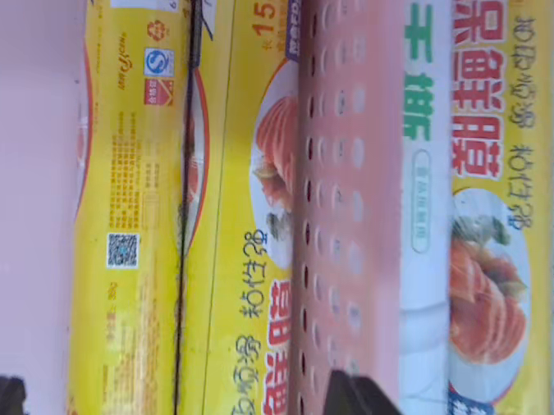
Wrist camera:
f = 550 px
Q: distance between pixel (19,362) and pixel (113,77)? Measure in mm. Format: JSON
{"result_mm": 116}
Q: distance between pixel (329,130) and pixel (272,178)? Measure in mm. Format: JSON
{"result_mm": 24}
Q: distance between pixel (488,184) and pixel (471,303)? Measure in mm. Format: JSON
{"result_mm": 38}
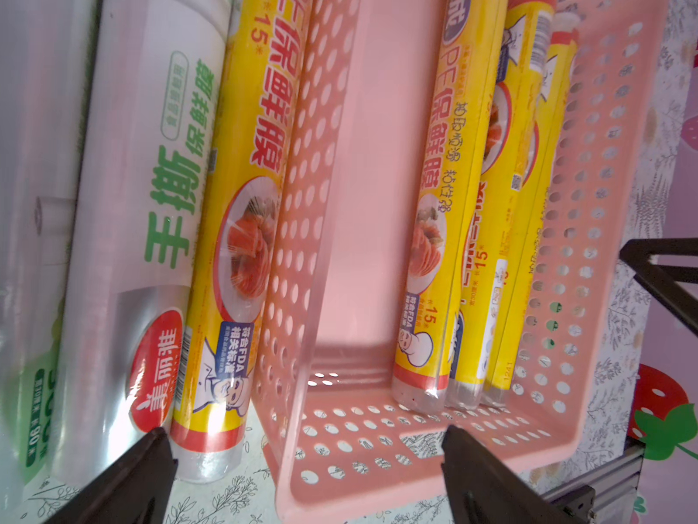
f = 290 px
Q: distance between pixel (291,326) and pixel (636,460)? Measure in mm. Format: JSON
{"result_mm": 742}
Q: distance between pixel (440,249) and pixel (656,18)? Measure in mm. Format: JSON
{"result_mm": 229}
Q: distance between pixel (85,258) and pixel (496,294)? Measure in mm. Format: JSON
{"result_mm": 246}
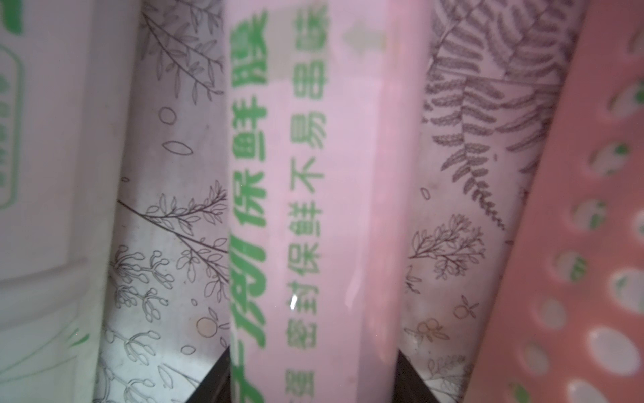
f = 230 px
Q: distance between pixel (186,102) and pixel (165,164)? Measure in mm. Format: JSON
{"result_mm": 23}
Q: distance between pixel (513,363) and pixel (54,243)? Measure in mm. Format: JSON
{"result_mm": 151}
Q: distance between pixel (170,235) and pixel (197,235)? Measure in mm. Format: JSON
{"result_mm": 11}
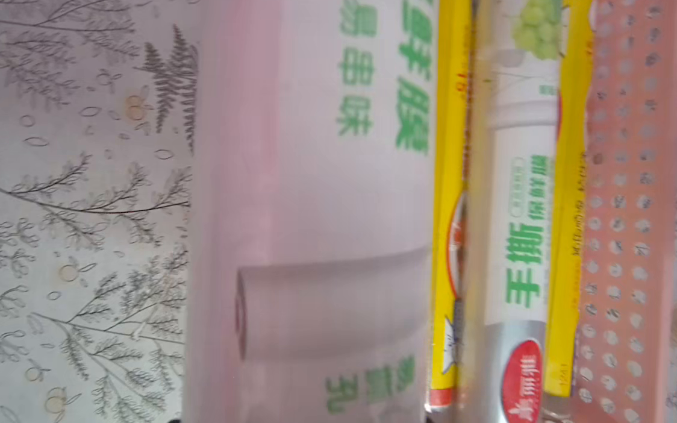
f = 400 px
Q: distance between pixel (430,97) and pixel (624,126)? Measure in mm. Format: JSON
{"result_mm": 295}
Q: distance between pixel (16,65) and pixel (636,388)? Measure in mm. Format: JSON
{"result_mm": 425}
Q: distance between pixel (486,90) and pixel (125,337)? Measure in mm. Format: JSON
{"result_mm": 258}
